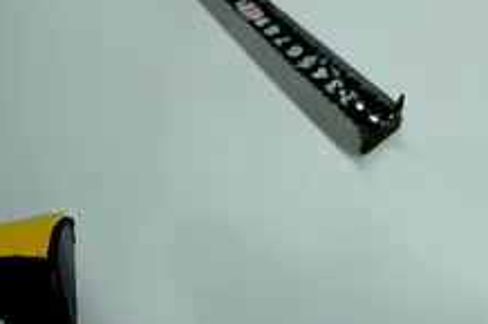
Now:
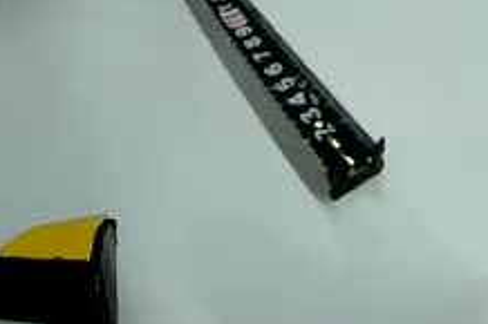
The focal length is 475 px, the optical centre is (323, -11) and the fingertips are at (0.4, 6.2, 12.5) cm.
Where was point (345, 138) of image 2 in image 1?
[367, 100]
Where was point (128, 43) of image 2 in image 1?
[150, 41]
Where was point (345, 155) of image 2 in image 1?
[370, 114]
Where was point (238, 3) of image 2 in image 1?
out of view
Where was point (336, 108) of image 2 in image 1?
[356, 77]
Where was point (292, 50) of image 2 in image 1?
[308, 33]
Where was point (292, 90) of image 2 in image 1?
[314, 66]
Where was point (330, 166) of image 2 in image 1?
[359, 124]
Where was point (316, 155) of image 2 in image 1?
[345, 116]
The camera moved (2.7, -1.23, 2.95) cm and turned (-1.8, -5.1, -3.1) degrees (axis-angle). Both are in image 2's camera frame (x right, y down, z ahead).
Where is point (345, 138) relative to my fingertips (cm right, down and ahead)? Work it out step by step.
Match in image 1: (367, 100)
Lens distortion: small
Without the rotation = (367, 100) rotated by (1.8, 5.1, 3.1) degrees = (404, 89)
Shift in x = 404 − 345 = 59 px
Pixels from centre = 404 − 323 = 81 px
Depth = (focal length × move right − pixels from centre × move ahead) / shift = (475 × 2.7 − 81 × 2.95) / 59 = (1282.5 − 238.95) / 59 = 1043.55 / 59 = 17.7 cm
Right of the camera ≈ 0.8 cm
Down from the camera ≈ 5.8 cm
Offset = (right, down, depth) − fingertips = (0.8, 5.8, 17.7) − (0.4, 6.2, 12.5) = (0.4, -0.4, 5.2) cm
Would the fingertips close on that exact spot? no
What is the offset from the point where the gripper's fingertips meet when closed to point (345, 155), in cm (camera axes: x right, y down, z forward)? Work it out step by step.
Match in image 1: (370, 114)
Lens distortion: small
Without the rotation = (370, 114) rotated by (1.8, 5.1, 3.1) degrees = (406, 103)
Shift in x = 406 − 345 = 61 px
Pixels from centre = 406 − 323 = 83 px
Depth = (focal length × move right − pixels from centre × move ahead) / shift = (475 × 2.7 − 83 × 2.95) / 61 = (1282.5 − 244.85) / 61 = 1037.65 / 61 = 17.0 cm
Right of the camera ≈ 0.8 cm
Down from the camera ≈ 6.2 cm
Offset = (right, down, depth) − fingertips = (0.8, 6.2, 17.0) − (0.4, 6.2, 12.5) = (0.4, 0.0, 4.5) cm
Would the fingertips close on that exact spot? no
